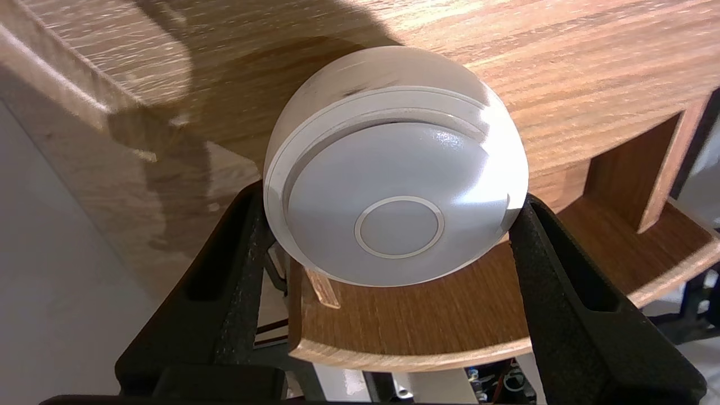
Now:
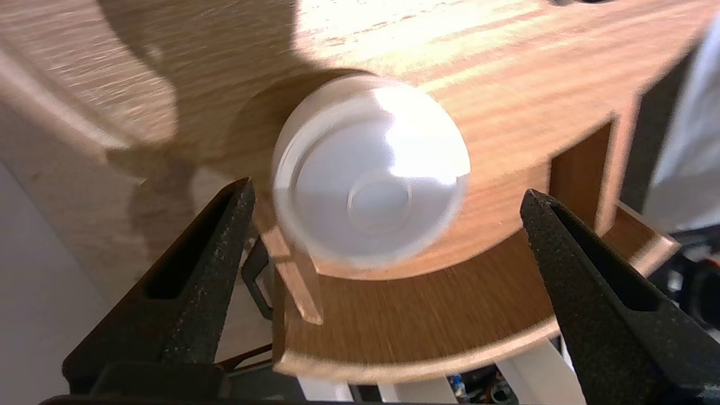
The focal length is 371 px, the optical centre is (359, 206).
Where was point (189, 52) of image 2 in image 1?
[208, 12]
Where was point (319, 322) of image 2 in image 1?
[337, 305]
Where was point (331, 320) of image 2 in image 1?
[349, 305]
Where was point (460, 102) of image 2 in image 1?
[516, 83]
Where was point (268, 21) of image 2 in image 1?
out of view
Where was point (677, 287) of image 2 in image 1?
[711, 284]
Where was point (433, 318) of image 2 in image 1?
[455, 307]
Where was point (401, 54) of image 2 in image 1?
[456, 23]
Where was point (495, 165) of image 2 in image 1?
[548, 155]
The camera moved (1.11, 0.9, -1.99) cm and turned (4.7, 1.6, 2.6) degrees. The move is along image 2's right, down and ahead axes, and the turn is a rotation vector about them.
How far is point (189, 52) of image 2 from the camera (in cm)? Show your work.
In image 1: (208, 12)
Lens distortion: small
With the camera's turn undone = (208, 12) rotated by (-4.7, -1.6, -2.6) degrees = (194, 54)
Shift in x = 194 - 189 = 5 px, too small to triangulate
Depth ≈ 15.1 cm
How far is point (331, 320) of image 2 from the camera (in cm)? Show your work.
In image 1: (349, 305)
Lens distortion: small
With the camera's turn undone = (349, 305) rotated by (-4.7, -1.6, -2.6) degrees = (344, 339)
Shift in y = 339 - 320 = 19 px
Pixels from centre = 339 - 206 = 133 px
Depth = (focal length * move down - pixels from centre * move ahead) / shift = (371 * 0.9 - 133 * (-1.99)) / 19 = (333.9 - (-264.67)) / 19 = 598.57 / 19 = 31.5 cm
